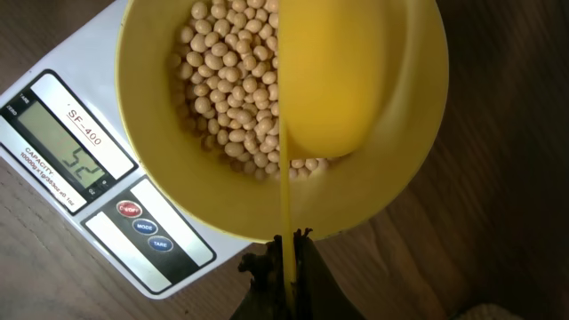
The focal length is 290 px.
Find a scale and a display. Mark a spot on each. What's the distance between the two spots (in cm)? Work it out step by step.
Scale: pixel (66, 148), depth ≈ 16.2 cm
Display: pixel (36, 119), depth ≈ 15.7 cm
Gap across the image ≈ 2.0 cm
Depth gap = 16.2 - 15.7 = 0.5 cm
Straight-line distance = √(gap across the image² + depth gap²) = √(2.0² + 0.5²) = 2.1 cm
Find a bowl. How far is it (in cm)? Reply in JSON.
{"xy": [344, 194], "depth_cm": 13.2}
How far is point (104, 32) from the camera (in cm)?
14.7
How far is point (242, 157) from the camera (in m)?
0.14
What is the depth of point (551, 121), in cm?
20.7
